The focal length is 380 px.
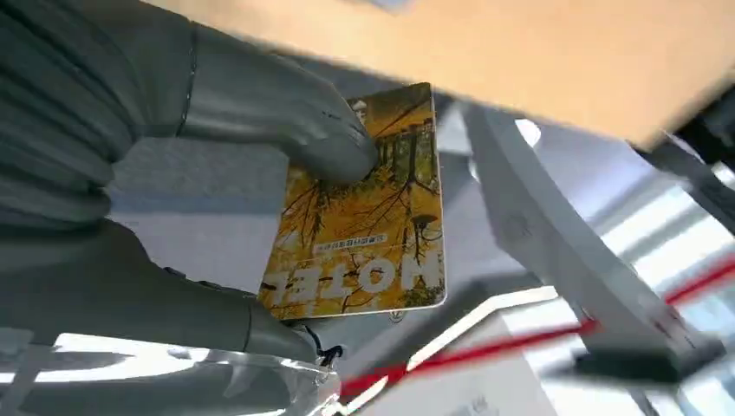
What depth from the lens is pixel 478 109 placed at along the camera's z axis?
1.347 m

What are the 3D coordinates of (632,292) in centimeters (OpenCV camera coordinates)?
(70.3, 21.7, 98.7)

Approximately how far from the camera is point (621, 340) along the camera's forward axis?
95.5 centimetres

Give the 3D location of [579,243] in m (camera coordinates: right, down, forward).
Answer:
(0.610, 0.093, 1.075)

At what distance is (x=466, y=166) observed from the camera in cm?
175.6

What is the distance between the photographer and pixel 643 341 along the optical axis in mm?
905

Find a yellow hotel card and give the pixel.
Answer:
(368, 217)

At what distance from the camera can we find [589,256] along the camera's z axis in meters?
1.046

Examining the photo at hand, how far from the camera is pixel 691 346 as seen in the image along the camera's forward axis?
88.8 cm

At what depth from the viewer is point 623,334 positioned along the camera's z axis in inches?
37.47

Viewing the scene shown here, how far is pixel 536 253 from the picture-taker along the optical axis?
1145mm
